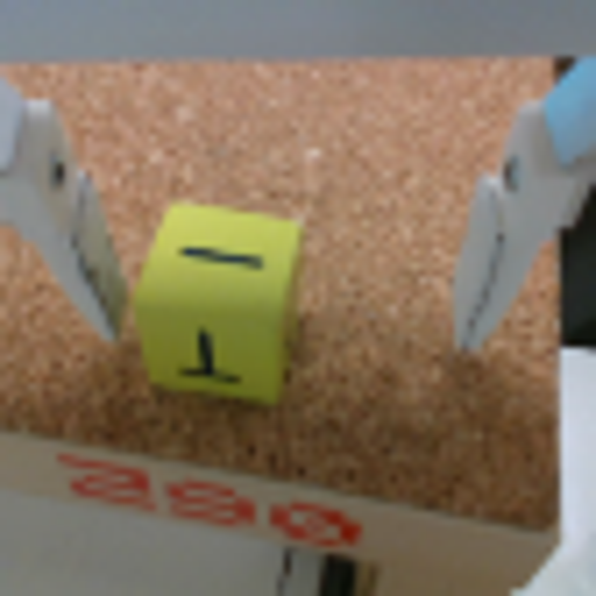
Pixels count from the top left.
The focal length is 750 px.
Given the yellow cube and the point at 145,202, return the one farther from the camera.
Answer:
The point at 145,202
